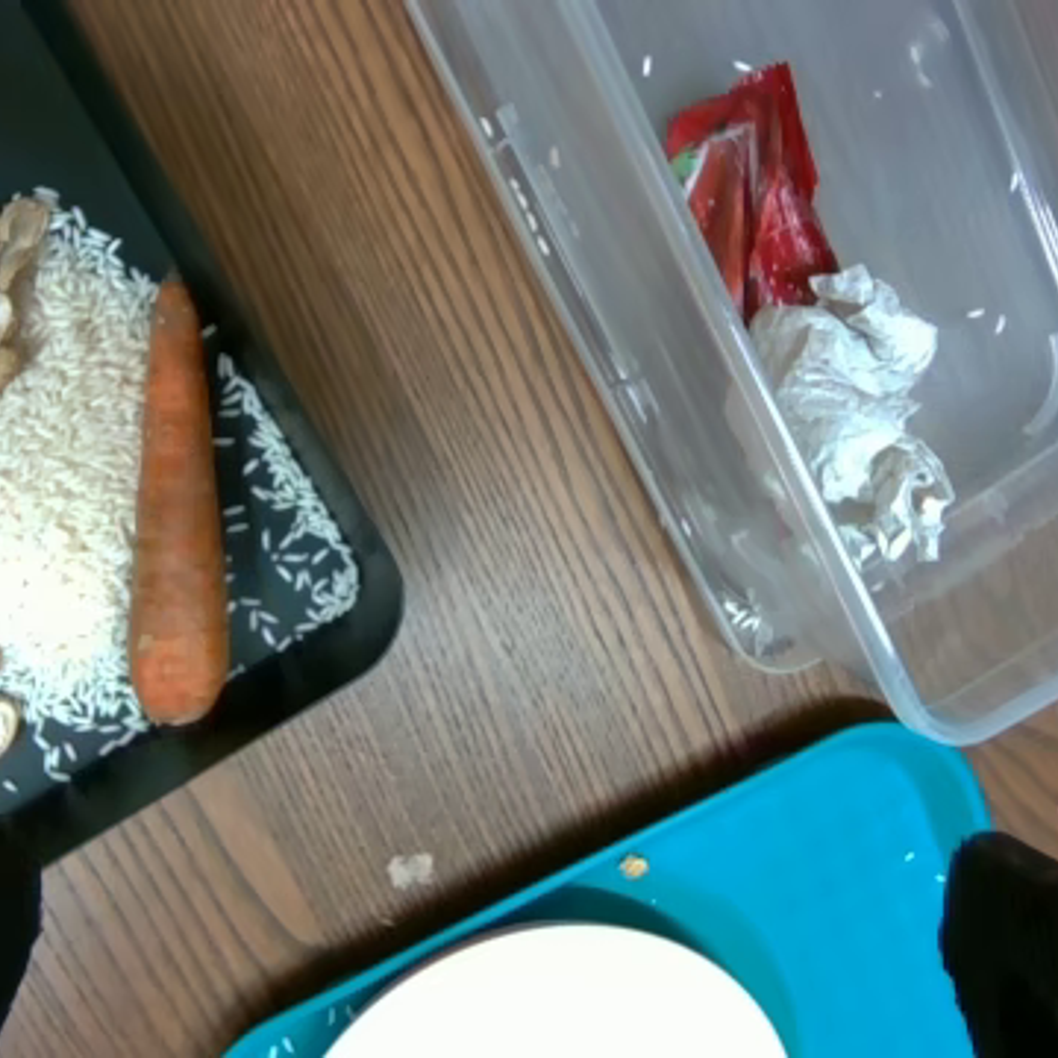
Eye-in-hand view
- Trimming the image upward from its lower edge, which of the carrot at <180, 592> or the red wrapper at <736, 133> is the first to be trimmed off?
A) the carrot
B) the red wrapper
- A) the carrot
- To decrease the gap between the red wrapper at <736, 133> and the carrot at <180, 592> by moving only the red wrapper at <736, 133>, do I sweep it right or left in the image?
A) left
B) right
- A) left
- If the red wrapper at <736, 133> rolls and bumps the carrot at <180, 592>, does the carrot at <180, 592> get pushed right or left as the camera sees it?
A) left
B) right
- A) left
